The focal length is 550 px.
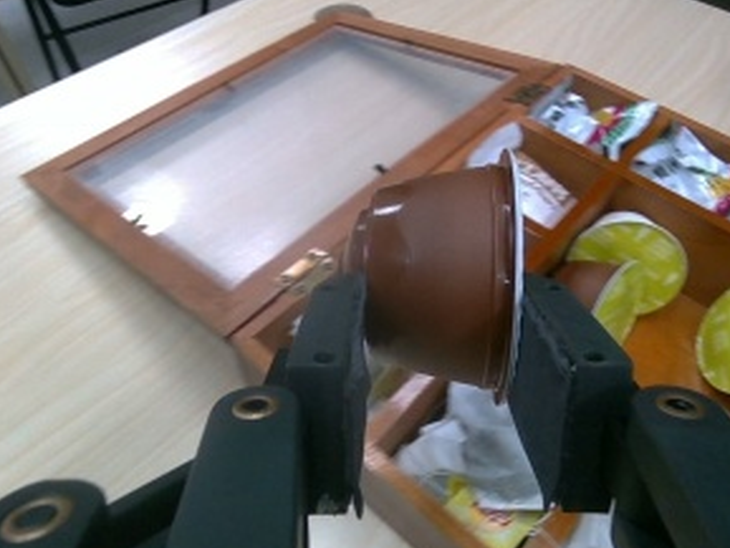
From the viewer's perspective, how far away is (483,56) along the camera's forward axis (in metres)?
0.348

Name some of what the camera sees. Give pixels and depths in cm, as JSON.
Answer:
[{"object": "brown coffee capsule", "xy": [443, 274], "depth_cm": 9.6}]

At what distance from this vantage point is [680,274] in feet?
0.810

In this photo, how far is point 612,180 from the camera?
0.263 metres

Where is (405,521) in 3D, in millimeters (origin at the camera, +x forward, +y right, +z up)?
(192, 14, -88)

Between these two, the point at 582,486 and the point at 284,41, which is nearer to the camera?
the point at 582,486

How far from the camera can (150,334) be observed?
0.877 ft

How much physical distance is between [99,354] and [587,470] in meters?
0.240

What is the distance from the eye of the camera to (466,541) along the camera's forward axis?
0.164 meters

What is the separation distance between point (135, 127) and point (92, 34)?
142.4 cm

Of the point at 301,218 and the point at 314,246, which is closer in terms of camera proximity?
the point at 314,246

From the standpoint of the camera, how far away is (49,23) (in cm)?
103.9

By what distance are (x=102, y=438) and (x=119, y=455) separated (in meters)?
0.012

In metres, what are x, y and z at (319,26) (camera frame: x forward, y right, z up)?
(0.418, -0.034, 0.187)

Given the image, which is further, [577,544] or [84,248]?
[84,248]

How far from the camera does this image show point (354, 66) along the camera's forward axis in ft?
1.318

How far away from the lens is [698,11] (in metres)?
0.478
